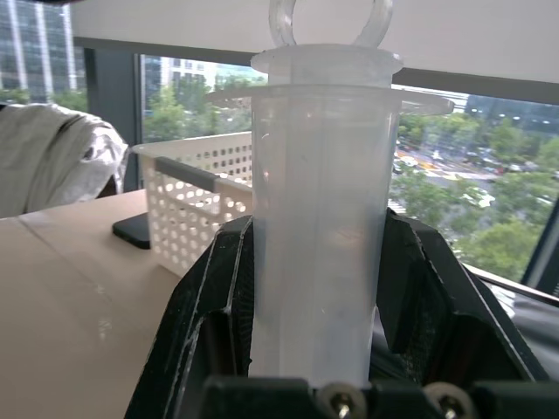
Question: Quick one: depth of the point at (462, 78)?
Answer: 54.3 cm.

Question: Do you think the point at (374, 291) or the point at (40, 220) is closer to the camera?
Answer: The point at (374, 291).

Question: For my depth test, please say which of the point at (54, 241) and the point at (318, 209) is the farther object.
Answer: The point at (54, 241).

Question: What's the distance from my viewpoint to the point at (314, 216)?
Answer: 8.1 cm.

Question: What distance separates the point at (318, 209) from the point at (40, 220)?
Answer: 56.4 cm.

